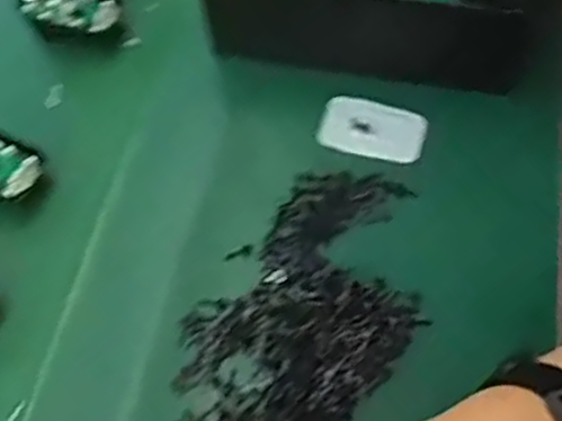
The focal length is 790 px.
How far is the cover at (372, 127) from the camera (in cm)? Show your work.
Edges: (320, 119), (425, 142)
Real span ≈ 7.7 cm
Apparent span = √((425 − 320)² + (142 − 119)²) = 107 px
Depth = focal length × real span / apparent span = 790 × 7.7 / 107 = 56.9 cm
